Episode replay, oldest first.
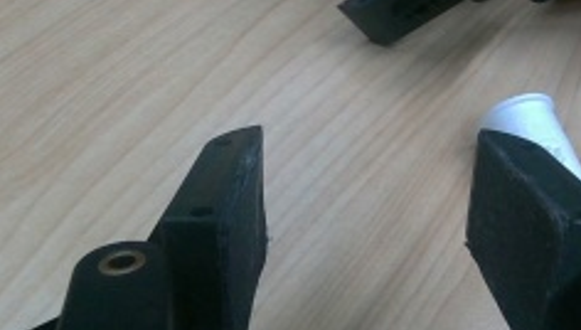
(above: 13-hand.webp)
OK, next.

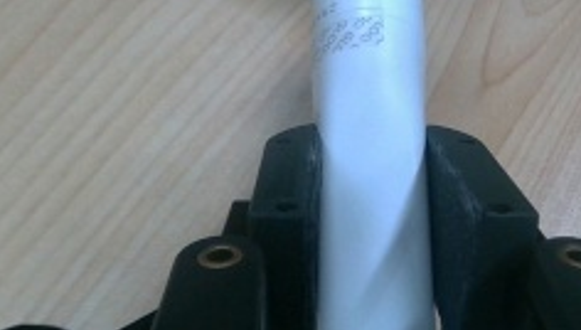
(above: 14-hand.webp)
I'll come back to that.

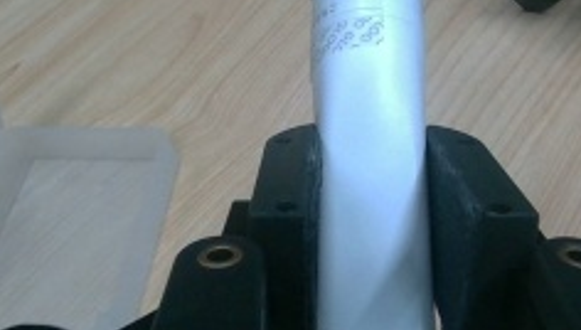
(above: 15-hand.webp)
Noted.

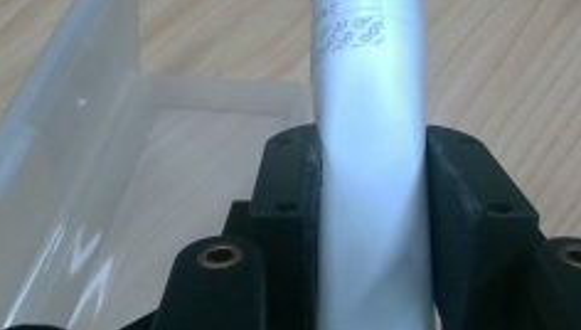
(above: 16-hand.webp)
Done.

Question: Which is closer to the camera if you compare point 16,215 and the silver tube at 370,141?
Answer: silver tube at 370,141

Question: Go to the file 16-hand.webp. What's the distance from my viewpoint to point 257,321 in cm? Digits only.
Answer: 6.3

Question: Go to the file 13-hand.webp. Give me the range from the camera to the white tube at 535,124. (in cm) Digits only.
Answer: 15.8

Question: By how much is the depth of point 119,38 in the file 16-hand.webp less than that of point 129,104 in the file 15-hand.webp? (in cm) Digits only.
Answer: 6.0

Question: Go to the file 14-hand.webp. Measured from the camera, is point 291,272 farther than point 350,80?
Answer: No

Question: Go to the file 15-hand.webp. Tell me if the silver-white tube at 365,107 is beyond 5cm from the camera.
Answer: Yes

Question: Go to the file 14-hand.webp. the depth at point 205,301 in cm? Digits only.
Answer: 6.6

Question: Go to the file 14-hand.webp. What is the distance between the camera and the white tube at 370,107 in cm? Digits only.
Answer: 9.8

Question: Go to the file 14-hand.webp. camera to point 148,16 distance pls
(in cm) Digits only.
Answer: 16.3

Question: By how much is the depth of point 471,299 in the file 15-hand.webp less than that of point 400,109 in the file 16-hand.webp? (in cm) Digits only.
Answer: 2.2

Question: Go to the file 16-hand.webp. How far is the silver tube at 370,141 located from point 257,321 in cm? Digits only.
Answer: 4.5

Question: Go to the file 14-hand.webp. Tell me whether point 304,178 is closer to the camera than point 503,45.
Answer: Yes

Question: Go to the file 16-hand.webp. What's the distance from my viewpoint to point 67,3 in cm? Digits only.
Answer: 29.7

